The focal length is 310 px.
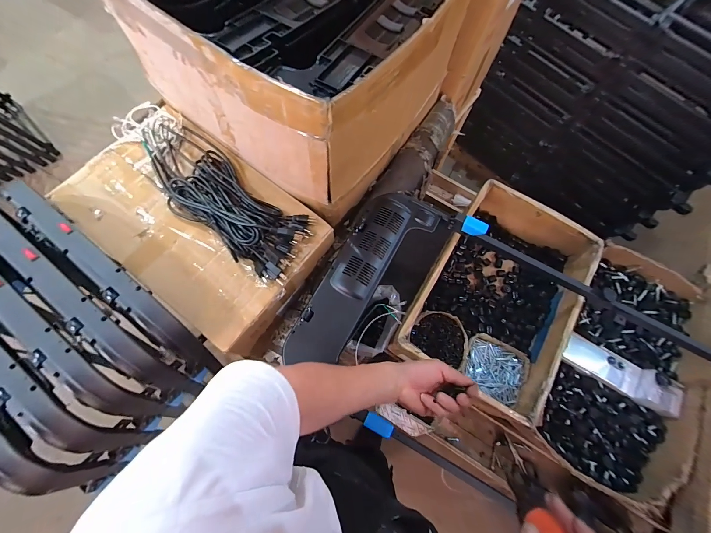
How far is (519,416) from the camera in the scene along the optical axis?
63.8 cm

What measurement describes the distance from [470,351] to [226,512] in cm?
73.8

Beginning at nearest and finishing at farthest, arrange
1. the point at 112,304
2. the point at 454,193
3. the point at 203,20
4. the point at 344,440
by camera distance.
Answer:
the point at 112,304 < the point at 203,20 < the point at 454,193 < the point at 344,440

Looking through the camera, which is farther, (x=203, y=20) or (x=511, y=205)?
(x=511, y=205)

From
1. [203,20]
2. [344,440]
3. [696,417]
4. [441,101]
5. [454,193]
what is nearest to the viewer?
[203,20]

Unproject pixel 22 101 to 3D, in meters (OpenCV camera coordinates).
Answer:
(-2.048, -1.015, 1.884)

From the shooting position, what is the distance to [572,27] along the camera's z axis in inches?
48.30

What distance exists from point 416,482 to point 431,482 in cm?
8.4

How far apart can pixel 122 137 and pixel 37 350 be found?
511 mm

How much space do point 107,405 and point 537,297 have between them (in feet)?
3.306

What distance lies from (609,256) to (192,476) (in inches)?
51.36

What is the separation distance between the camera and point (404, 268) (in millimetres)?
1081

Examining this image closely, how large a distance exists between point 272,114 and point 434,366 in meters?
0.502

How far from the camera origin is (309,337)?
63.4 cm

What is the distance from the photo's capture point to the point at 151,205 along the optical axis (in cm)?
68.0

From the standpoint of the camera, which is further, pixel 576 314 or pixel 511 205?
pixel 511 205

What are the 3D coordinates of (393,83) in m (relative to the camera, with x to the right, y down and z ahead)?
(0.067, -0.322, 0.540)

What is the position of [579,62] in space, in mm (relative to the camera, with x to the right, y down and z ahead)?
(880, -801, 1205)

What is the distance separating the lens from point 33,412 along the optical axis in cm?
45.1

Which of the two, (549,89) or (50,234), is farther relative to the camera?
(549,89)

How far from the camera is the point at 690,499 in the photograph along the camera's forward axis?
0.583m

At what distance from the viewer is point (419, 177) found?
0.822 metres

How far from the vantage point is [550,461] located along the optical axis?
77.3cm
